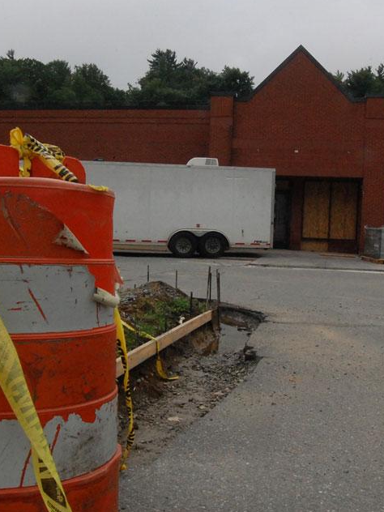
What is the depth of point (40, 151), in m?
3.193
